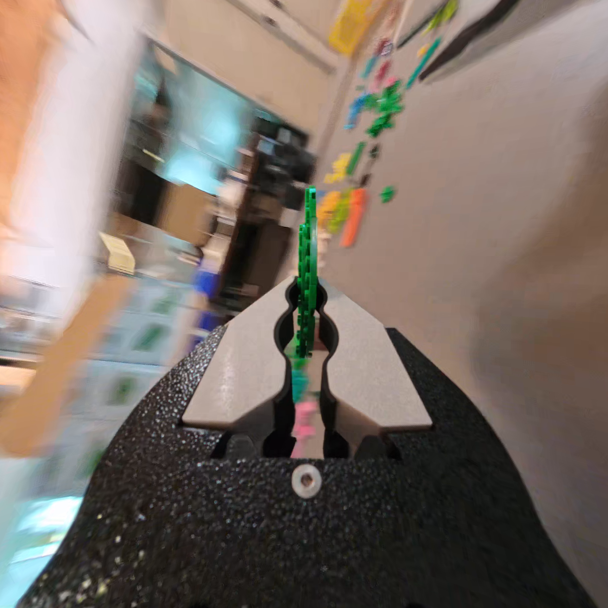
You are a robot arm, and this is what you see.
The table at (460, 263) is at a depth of 162 mm.
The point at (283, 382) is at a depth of 74 mm.
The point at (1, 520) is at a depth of 3343 mm.
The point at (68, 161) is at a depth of 3069 mm.
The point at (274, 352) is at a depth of 84 mm.
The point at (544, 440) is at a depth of 102 mm.
